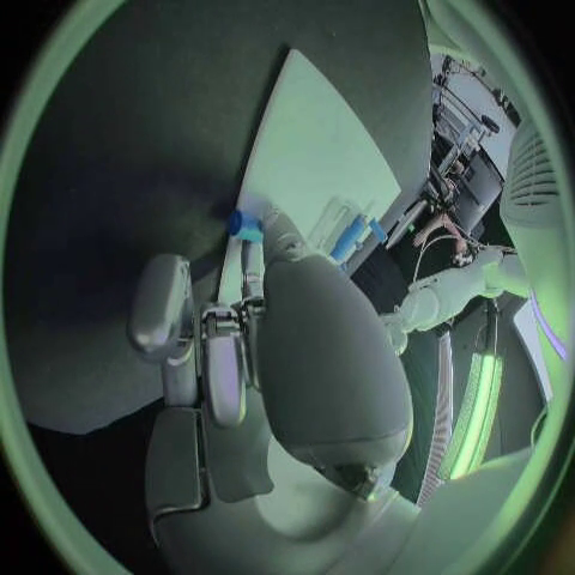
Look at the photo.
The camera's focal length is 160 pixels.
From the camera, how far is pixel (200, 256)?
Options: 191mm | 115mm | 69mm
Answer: 115mm
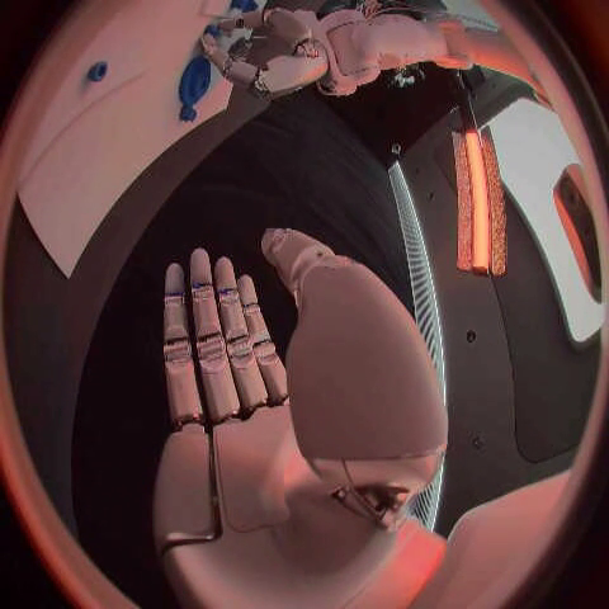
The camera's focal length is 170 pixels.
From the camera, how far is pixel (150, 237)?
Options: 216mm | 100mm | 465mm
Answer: 216mm
